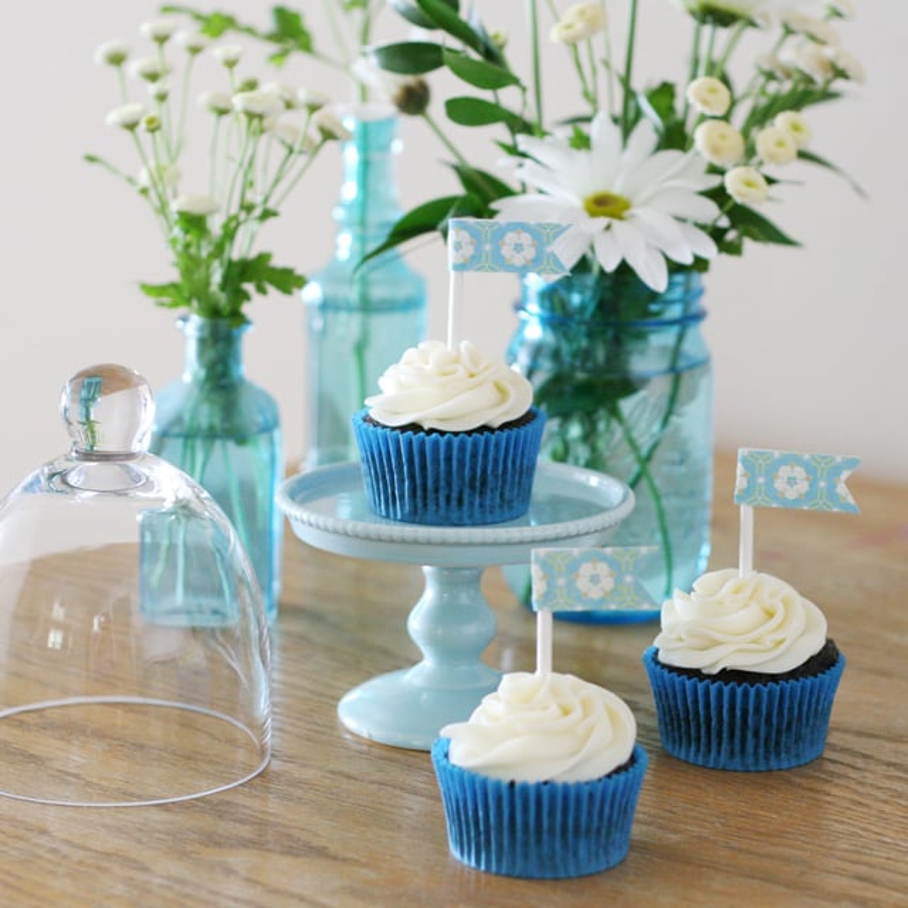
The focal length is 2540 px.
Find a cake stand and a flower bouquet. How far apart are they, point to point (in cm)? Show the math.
Cake stand: pixel (446, 588), depth ~ 96.4 cm
Flower bouquet: pixel (214, 257), depth ~ 104.5 cm
Offset in the image plane ~ 16.3 cm
Depth offset = 104.5 - 96.4 = 8.1 cm
Straight-line distance = sqrt(offset in the image plane**2 + depth offset**2) = sqrt(16.3**2 + 8.1**2) = 18.2 cm
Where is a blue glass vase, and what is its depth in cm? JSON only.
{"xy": [359, 291], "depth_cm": 122.7}
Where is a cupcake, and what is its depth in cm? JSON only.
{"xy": [542, 778], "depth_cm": 81.6}
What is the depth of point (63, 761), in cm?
90.2
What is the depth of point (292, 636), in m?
1.065
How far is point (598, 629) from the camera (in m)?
1.086
